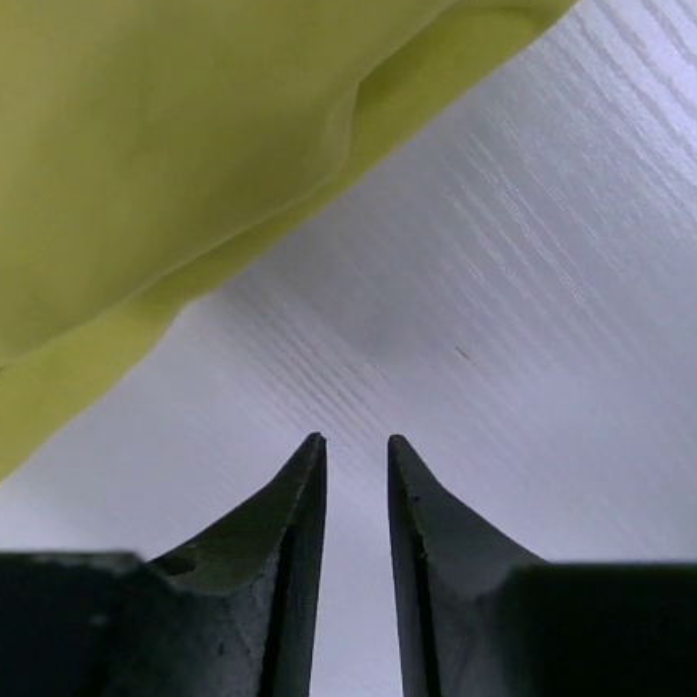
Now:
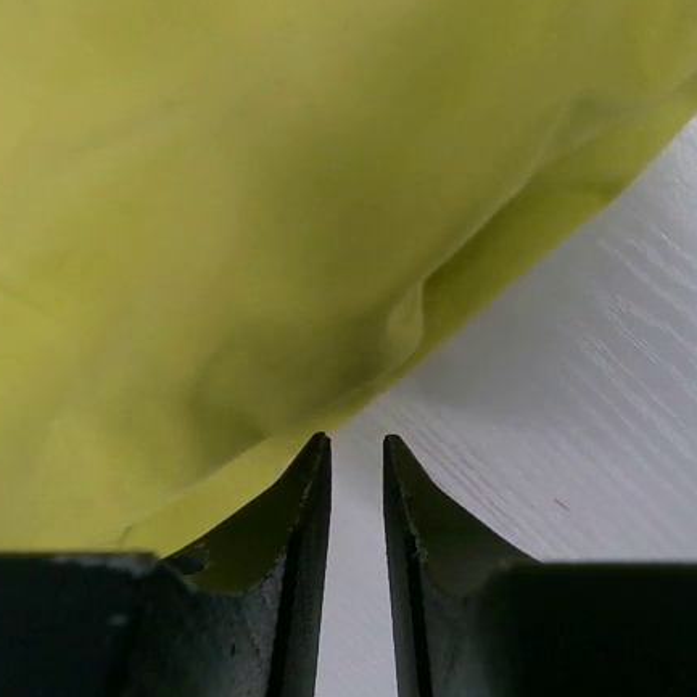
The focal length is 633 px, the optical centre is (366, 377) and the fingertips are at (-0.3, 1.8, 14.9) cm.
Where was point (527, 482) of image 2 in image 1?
[427, 329]
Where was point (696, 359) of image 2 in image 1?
[600, 206]
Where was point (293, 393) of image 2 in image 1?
[205, 212]
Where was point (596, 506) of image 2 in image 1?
[492, 354]
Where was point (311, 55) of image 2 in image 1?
out of view
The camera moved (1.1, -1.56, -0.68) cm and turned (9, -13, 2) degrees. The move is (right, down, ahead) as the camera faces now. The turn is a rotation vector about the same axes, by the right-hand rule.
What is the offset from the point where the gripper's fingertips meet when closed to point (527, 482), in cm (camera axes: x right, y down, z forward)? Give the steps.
Same point in image 1: (427, 329)
Lens distortion: small
With the camera's turn undone = (427, 329) rotated by (-9, 13, -2) degrees = (578, 424)
Shift in y = 424 − 482 = -58 px
Pixels from centre = 424 − 377 = 47 px
Depth = (focal length × move down − pixels from centre × move ahead) / shift = (633 × (-1.56) − 47 × (-0.68)) / (-58) = (-987.48 − (-31.96)) / (-58) = -955.52 / (-58) = 16.5 cm
Right of the camera = (x − centre x) × depth / focal length = (527 − 366) × 16.5 / 633 = 4.2 cm
Down from the camera = (y − centre y) × depth / focal length = (482 − 377) × 16.5 / 633 = 2.7 cm
Offset = (right, down, depth) − fingertips = (4.2, 2.7, 16.5) − (-0.3, 1.8, 14.9) = (4.5, 0.9, 1.6) cm
Between the fingers? maybe
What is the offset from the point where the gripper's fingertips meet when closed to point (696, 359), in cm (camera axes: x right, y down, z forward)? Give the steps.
Same point in image 1: (600, 206)
Lens distortion: small
With the camera's turn undone = (600, 206) rotated by (-9, 13, -2) degrees = (765, 285)
Shift in y = 285 − 359 = -74 px
Pixels from centre = 285 − 377 = -92 px
Depth = (focal length × move down − pixels from centre × move ahead) / shift = (633 × (-1.56) − (-92) × (-0.68)) / (-74) = (-987.48 − 62.56) / (-74) = -1050.04 / (-74) = 14.2 cm
Right of the camera = (x − centre x) × depth / focal length = (696 − 366) × 14.2 / 633 = 7.4 cm
Down from the camera = (y − centre y) × depth / focal length = (359 − 377) × 14.2 / 633 = -0.4 cm
Offset = (right, down, depth) − fingertips = (7.4, -0.4, 14.2) − (-0.3, 1.8, 14.9) = (7.7, -2.2, -0.7) cm
Between the fingers? no
